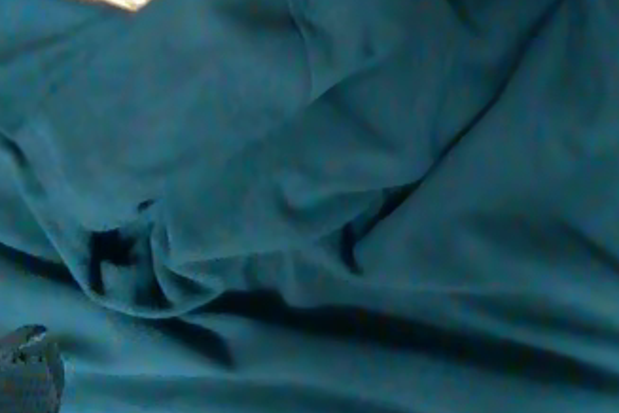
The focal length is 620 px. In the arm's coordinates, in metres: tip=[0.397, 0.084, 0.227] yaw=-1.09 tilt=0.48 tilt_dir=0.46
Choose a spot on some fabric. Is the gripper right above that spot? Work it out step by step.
Fabric: at (351, 188)
Where the gripper would land: (347, 211)
Offset right in the image ≈ 0.002 m
Offset up in the image ≈ 0.012 m
Image right, in the arm's axes = (cos(yaw), sin(yaw)) = (cos(-1.09), sin(-1.09)) = (0.462, -0.887)
Image up, in the arm's axes = (-sin(yaw), cos(yaw)) = (0.887, 0.462)
Move = offset right × image right + offset up × image up = 0.002 × (0.462, -0.887) + 0.012 × (0.887, 0.462) = (0.012, 0.004) m
New position = tip + move = (0.397, 0.084) + (0.012, 0.004) = (0.409, 0.088) m
Distance to move = √(0.012² + 0.004²) = 0.013 m
Lined up (within 0.02 m)? 0.013 < 0.02, so yes
